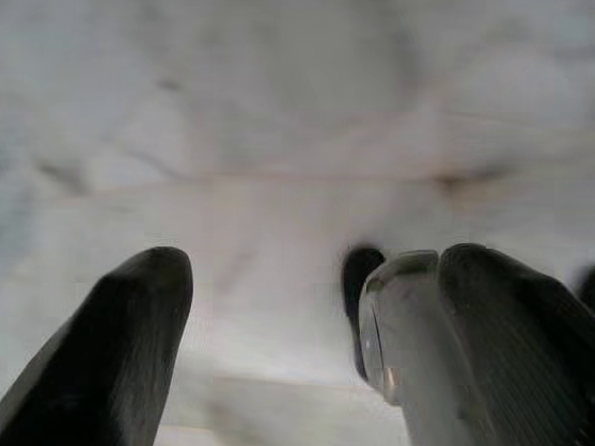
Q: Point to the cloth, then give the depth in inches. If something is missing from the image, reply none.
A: none
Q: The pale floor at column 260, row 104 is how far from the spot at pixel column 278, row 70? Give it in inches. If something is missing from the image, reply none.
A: 2.5 in
